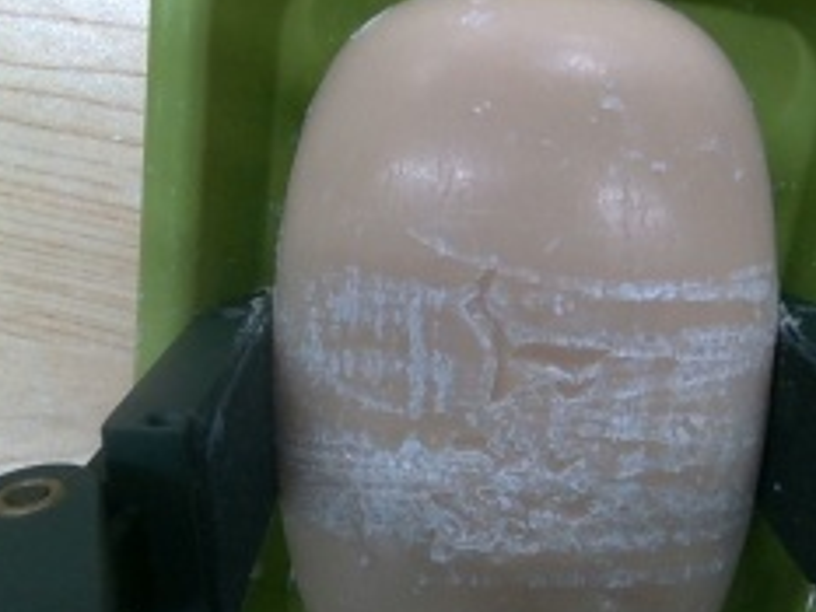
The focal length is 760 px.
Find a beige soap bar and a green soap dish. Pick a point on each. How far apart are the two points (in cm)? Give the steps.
Beige soap bar: pixel (530, 337), depth ~ 7.4 cm
Green soap dish: pixel (204, 113), depth ~ 8.8 cm
Difference in the image plane ~ 4.5 cm
Depth difference = 8.8 - 7.4 = 1.4 cm
Total distance = sqrt(difference in the image plane**2 + depth difference**2) = sqrt(4.5**2 + 1.4**2) = 4.7 cm
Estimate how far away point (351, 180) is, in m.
0.074
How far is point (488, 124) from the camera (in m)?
0.070
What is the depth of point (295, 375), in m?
0.083
